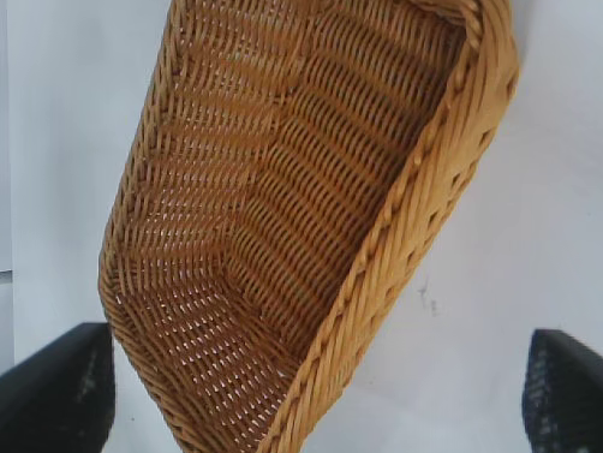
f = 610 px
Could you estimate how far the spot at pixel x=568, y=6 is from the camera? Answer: About 0.267 meters from the camera.
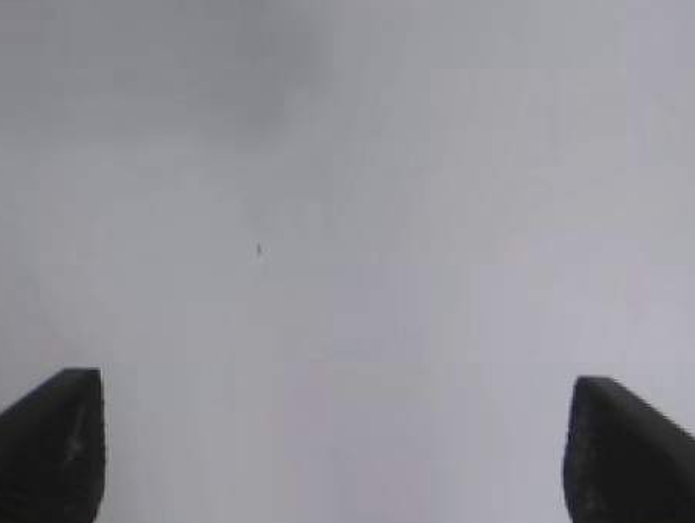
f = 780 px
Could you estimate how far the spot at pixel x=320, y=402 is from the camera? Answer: About 0.288 meters from the camera.
